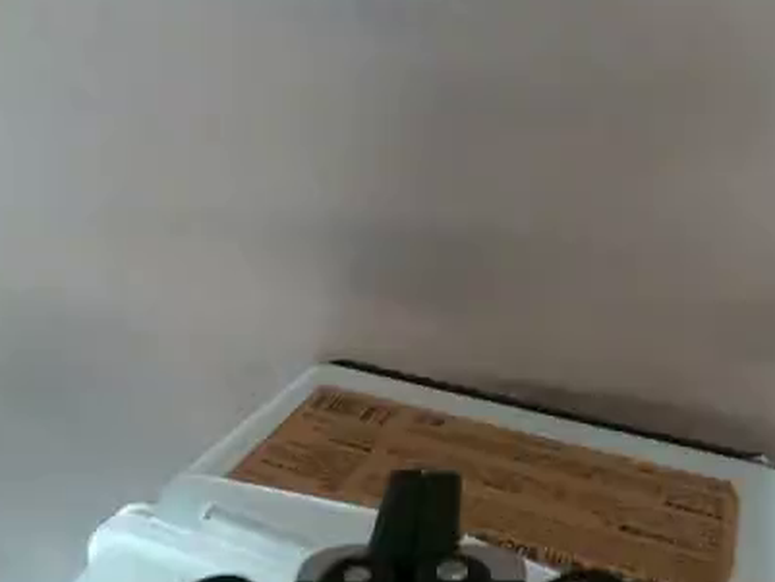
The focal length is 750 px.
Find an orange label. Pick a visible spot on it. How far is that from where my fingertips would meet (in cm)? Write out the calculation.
Where the fingertips would meet: at (429, 503), depth: about 15.6 cm
Orange label: at (559, 503), depth: about 23.0 cm
Forward = object depth - fingertip depth = 23.0 - 15.6 = 7.4 cm
Right of the fingertips: about 3.6 cm
Down from the fingertips: about 2.6 cm
Total distance = sqrt(forward^2 + right^2 + down^2) = sqrt(7.4^2 + 3.6^2 + 2.6^2) = 8.6 cm
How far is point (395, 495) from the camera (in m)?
0.137
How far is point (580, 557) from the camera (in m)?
0.208
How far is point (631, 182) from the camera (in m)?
0.240
